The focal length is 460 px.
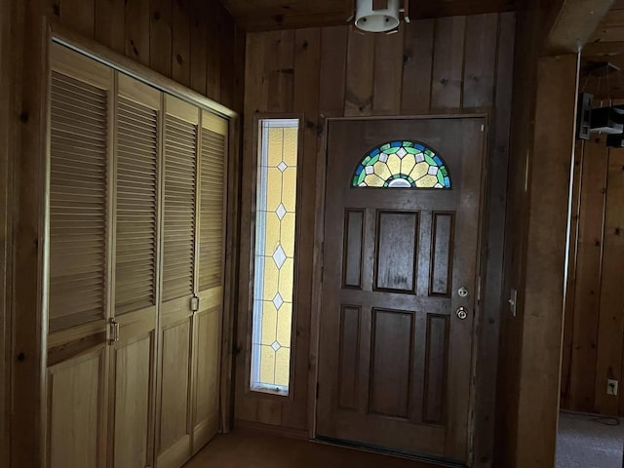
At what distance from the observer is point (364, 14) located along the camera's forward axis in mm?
1869

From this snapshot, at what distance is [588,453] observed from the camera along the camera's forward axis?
2.91 metres

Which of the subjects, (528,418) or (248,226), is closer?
(528,418)

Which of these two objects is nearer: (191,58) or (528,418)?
(528,418)

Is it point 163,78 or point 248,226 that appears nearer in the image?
point 163,78

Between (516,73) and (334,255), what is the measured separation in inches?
56.8

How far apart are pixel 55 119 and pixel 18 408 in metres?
1.00

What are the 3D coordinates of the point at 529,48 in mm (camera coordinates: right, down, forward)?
(1011, -862, 2119)

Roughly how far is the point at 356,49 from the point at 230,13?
79 centimetres

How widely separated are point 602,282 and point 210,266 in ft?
9.65

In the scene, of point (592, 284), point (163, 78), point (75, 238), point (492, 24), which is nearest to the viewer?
point (75, 238)

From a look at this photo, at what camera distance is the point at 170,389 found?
2.41 m

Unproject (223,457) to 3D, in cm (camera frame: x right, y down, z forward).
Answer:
(-52, 131, 267)

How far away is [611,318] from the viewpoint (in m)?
3.47

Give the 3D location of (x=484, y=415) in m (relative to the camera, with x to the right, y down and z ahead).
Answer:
(0.99, 1.05, 2.63)

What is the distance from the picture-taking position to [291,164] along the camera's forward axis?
2949mm

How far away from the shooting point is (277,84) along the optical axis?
294 centimetres

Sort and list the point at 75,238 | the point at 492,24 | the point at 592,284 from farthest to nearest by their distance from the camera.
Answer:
the point at 592,284
the point at 492,24
the point at 75,238

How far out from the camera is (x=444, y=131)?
8.76 feet

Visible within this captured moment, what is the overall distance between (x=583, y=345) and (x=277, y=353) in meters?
2.40

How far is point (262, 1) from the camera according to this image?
103 inches

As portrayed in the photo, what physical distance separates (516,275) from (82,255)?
6.26 ft

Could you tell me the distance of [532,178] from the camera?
1.91 m
